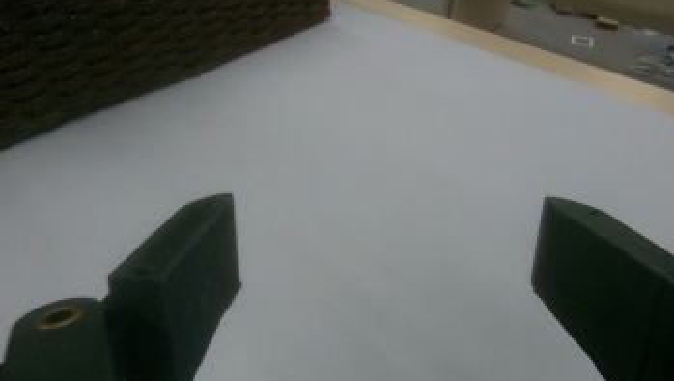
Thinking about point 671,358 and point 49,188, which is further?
point 49,188

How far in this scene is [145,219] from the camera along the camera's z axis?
0.259m

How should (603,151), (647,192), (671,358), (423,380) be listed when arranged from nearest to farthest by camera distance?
(671,358)
(423,380)
(647,192)
(603,151)

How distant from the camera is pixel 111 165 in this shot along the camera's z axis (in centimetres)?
29.6

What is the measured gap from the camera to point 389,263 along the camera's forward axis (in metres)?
0.234

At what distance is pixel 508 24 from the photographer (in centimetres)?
203.9

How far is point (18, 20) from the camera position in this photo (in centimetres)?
28.2

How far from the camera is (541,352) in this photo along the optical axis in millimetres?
196

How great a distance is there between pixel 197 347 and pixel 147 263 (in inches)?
0.78

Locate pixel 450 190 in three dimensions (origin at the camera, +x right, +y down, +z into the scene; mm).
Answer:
(76, 0, 278)

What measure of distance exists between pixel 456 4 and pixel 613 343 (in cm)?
183.0

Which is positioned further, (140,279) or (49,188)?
(49,188)

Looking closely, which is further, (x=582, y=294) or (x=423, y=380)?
(x=423, y=380)

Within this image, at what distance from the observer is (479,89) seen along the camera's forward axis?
0.372 m

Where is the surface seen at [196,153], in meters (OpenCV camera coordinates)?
(-0.102, -0.027, 0.306)

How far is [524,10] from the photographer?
7.066ft

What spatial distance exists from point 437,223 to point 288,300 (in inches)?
4.01

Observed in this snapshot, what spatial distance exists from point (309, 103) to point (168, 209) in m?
0.149

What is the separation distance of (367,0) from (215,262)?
21.80 inches

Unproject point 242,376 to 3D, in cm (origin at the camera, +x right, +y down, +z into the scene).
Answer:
(-4.2, 8.3, 18.9)

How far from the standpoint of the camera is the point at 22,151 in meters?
0.307

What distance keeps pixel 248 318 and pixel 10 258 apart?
5.67 inches

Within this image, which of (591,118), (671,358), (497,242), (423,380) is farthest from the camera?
(591,118)
